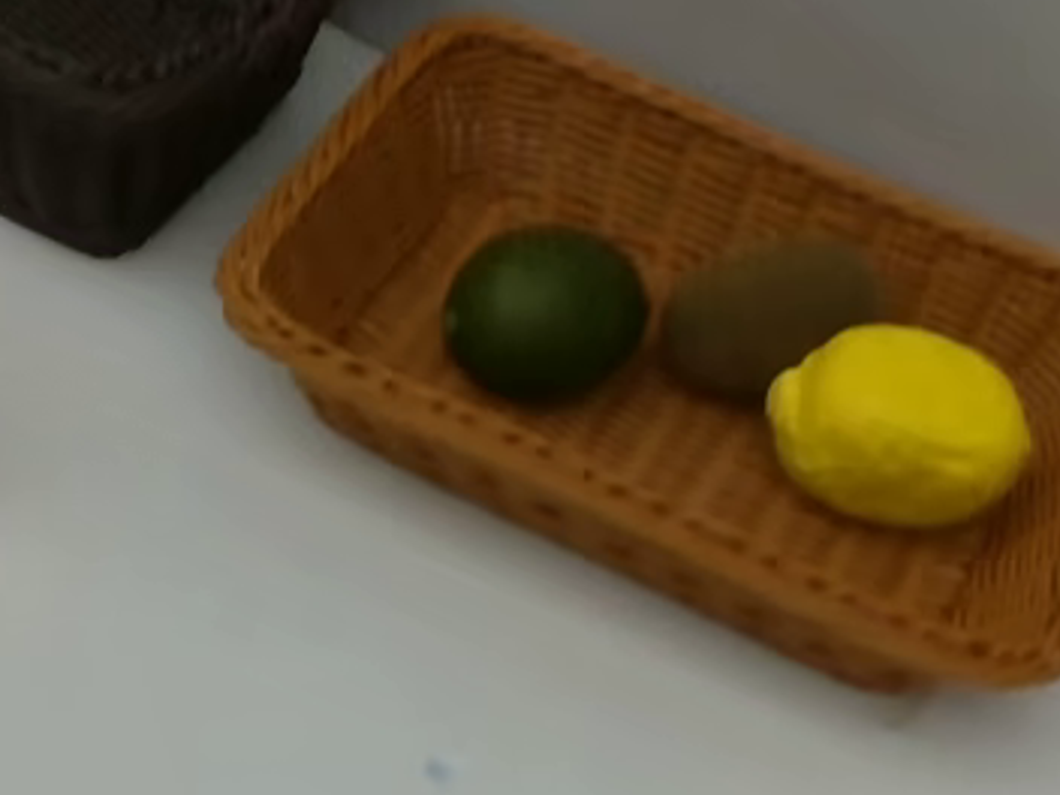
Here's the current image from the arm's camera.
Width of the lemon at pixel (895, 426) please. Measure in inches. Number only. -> 3.2
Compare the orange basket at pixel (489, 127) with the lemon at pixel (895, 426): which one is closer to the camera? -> lemon
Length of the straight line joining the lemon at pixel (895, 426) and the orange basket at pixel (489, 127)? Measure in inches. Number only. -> 8.2
